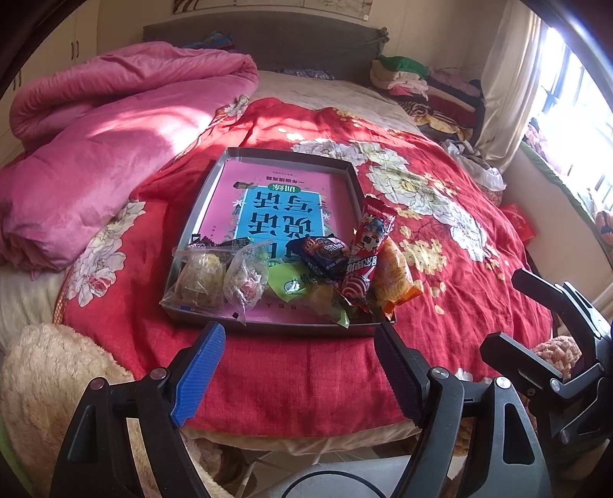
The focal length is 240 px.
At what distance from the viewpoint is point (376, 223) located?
8.70 inches

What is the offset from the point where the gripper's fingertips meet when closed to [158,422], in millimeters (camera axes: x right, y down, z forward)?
(-42, 12, -82)

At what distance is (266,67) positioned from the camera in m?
1.438

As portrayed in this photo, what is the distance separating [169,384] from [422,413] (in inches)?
3.42

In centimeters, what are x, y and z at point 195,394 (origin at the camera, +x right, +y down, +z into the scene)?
(-4.1, 5.1, 7.4)

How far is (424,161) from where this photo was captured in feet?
1.825

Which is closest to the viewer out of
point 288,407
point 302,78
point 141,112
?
point 288,407

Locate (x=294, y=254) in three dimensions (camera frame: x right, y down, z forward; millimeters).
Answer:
(-9, -9, 279)

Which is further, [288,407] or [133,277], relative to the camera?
[133,277]

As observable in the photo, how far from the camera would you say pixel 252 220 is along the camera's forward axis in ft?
0.993

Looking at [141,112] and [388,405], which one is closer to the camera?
[388,405]

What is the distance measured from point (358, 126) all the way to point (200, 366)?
2.331 feet

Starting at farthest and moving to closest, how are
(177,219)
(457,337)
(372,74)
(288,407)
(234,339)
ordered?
(372,74), (177,219), (457,337), (234,339), (288,407)

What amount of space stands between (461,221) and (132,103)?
786 mm

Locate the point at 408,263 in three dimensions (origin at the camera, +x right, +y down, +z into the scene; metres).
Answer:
(0.144, 0.001, 0.297)

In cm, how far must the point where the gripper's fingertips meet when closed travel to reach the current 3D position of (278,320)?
10.2

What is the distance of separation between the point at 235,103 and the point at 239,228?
21.41 inches

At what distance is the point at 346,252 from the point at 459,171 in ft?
1.980

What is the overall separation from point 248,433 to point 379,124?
96.6 centimetres

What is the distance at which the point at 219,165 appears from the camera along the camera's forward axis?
34.1 cm

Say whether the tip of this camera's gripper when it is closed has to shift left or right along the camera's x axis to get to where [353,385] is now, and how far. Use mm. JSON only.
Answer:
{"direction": "right", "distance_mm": 50}

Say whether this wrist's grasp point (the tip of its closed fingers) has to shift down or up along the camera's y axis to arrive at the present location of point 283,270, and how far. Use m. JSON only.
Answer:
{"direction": "up", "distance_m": 0.027}

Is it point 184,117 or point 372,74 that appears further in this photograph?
point 372,74

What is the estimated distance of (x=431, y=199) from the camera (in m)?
0.409

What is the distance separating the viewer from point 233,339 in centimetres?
21.0

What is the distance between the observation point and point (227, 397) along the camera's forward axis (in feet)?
0.605

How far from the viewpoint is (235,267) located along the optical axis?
7.49 inches
